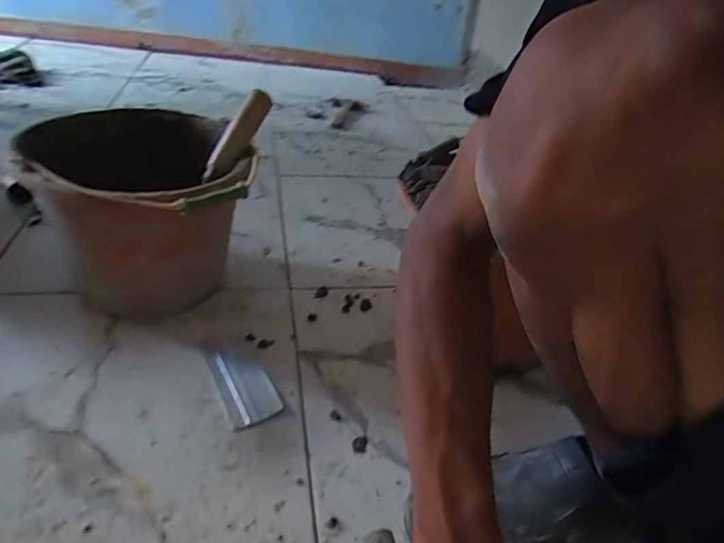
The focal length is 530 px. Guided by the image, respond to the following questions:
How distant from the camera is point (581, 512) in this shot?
41.8 centimetres

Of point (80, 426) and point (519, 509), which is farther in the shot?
point (80, 426)

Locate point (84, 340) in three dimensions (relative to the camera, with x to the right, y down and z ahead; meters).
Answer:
(-0.320, 0.080, 0.606)

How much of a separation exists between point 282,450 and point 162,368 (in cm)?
17.3

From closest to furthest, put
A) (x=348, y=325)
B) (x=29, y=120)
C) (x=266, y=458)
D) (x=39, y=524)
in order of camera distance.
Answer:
(x=39, y=524), (x=266, y=458), (x=348, y=325), (x=29, y=120)

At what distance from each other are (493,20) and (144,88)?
1.117 meters

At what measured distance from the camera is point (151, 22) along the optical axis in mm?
1708

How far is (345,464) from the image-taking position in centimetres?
51.0

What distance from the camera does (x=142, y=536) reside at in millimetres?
430

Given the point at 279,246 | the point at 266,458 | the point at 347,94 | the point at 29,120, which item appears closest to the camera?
the point at 266,458

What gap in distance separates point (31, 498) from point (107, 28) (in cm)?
164.4

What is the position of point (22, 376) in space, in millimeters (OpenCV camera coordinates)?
(-352, 109, 545)

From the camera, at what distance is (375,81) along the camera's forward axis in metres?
1.735

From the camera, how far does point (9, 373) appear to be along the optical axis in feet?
1.788

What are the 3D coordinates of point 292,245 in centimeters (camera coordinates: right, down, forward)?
(-11.0, -4.1, 82.6)

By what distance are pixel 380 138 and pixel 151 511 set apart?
105.2 cm

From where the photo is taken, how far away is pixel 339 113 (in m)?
1.434

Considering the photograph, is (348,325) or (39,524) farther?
(348,325)

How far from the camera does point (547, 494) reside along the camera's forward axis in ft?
1.415

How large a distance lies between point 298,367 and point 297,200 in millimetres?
430

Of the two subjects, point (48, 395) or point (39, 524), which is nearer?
point (39, 524)

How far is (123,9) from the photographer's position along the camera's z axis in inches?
64.53

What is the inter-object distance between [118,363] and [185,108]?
3.280ft
